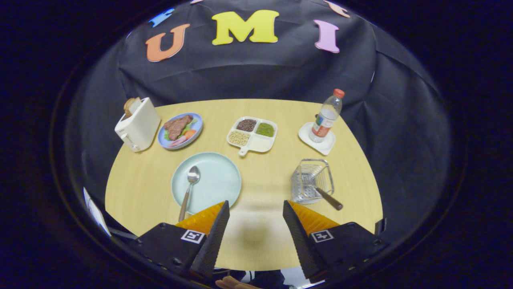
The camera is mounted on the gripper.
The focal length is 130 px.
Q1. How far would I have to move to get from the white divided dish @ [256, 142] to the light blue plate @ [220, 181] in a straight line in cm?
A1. 18.4

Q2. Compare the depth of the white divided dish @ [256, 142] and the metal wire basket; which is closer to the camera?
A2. metal wire basket

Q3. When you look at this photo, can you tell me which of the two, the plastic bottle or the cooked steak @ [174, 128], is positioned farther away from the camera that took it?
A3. cooked steak

